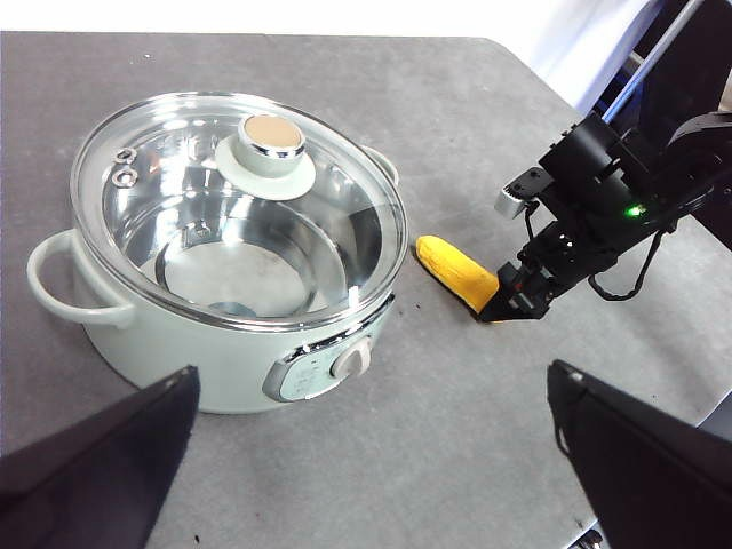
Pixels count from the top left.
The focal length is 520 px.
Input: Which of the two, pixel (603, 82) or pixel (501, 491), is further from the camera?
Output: Pixel (603, 82).
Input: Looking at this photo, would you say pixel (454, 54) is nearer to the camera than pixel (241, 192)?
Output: Nope.
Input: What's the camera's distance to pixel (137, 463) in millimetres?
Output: 102 mm.
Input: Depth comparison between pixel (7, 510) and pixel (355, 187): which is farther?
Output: Pixel (355, 187).
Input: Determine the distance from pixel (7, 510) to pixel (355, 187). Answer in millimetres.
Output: 403 mm.
